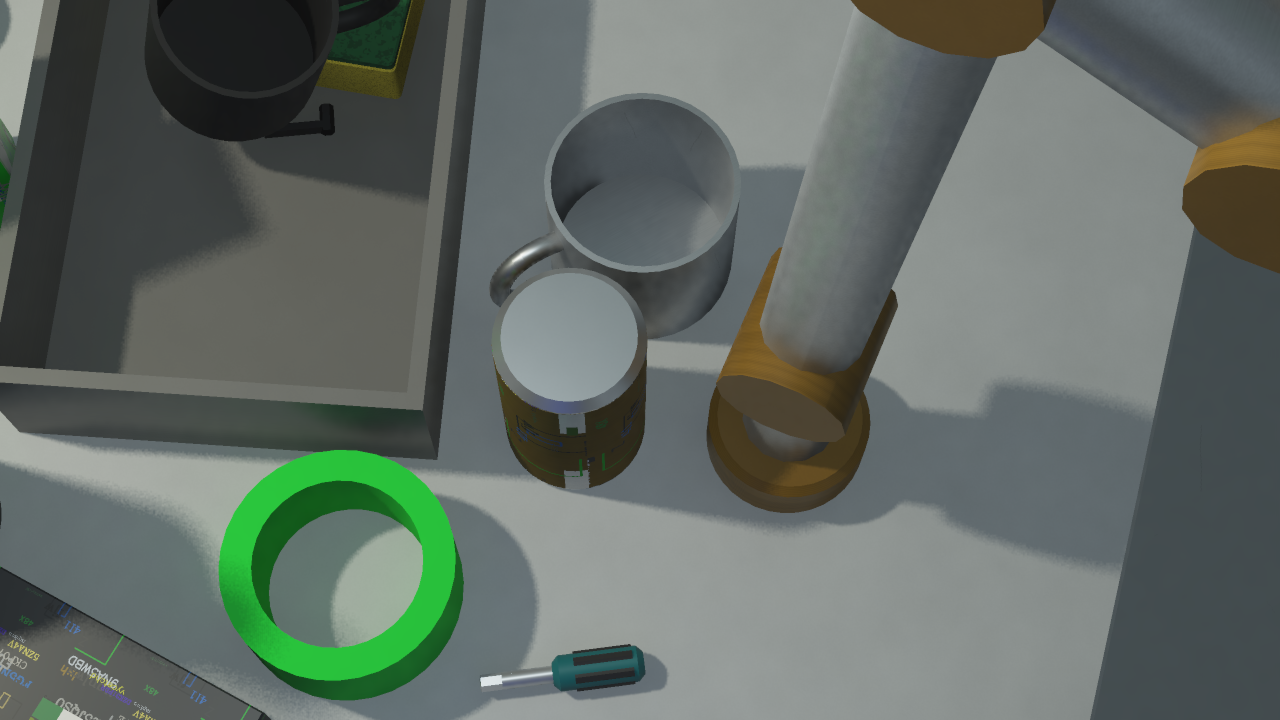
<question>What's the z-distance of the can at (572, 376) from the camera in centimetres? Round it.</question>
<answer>From the lens, the can at (572, 376) is about 85 centimeters away.</answer>
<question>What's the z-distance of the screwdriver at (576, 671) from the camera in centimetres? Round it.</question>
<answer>From the lens, the screwdriver at (576, 671) is about 92 centimeters away.</answer>
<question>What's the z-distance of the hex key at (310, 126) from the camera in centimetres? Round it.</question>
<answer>From the lens, the hex key at (310, 126) is about 102 centimeters away.</answer>
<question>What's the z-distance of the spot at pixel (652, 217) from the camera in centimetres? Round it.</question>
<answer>From the lens, the spot at pixel (652, 217) is about 101 centimeters away.</answer>
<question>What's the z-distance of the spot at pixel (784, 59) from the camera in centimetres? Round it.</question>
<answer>From the lens, the spot at pixel (784, 59) is about 104 centimeters away.</answer>
